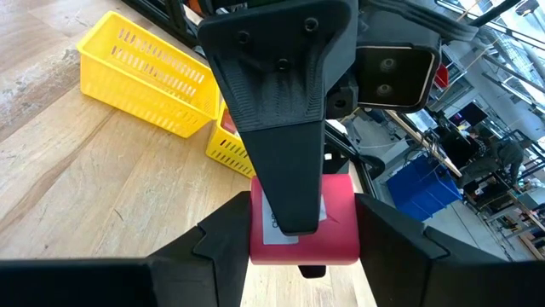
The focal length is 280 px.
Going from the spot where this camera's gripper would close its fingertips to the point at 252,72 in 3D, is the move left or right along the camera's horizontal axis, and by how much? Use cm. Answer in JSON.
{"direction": "left", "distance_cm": 1.8}

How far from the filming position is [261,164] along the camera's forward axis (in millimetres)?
87

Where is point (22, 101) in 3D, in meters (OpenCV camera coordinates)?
(-0.227, -0.048, 0.247)

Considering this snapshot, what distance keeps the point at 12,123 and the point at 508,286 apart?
1.052 ft

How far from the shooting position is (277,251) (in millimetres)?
90

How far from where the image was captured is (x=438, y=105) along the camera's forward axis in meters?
4.687

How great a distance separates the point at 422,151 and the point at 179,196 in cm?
316.2

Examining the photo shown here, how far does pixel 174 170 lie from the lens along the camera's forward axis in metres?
0.311

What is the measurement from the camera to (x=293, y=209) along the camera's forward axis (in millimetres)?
85

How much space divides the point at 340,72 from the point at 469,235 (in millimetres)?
4754

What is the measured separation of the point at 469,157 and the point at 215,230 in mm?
4612

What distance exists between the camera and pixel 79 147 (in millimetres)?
255

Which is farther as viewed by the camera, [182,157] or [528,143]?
[528,143]

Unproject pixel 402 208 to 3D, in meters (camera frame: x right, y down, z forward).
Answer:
(1.410, 0.588, 3.028)

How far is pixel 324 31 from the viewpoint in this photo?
0.294 feet

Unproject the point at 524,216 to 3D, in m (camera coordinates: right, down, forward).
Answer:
(3.944, 0.961, 4.308)

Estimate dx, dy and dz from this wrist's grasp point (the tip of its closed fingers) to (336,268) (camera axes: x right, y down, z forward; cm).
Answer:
(7.8, 14.1, 27.9)

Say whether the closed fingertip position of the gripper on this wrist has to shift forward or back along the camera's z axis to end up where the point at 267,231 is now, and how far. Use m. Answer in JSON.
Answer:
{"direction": "back", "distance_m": 0.018}

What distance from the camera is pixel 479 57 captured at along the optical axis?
168.59 inches

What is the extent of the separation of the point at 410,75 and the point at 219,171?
259mm

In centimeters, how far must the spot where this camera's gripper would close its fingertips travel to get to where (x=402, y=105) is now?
10.5

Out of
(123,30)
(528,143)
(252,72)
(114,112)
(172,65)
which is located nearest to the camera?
(252,72)

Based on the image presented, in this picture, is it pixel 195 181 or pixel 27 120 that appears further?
pixel 195 181

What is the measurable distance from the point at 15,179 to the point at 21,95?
0.304ft

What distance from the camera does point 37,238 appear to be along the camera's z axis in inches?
7.58

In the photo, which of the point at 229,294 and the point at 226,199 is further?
the point at 226,199

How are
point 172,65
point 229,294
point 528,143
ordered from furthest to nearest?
point 528,143 > point 172,65 > point 229,294
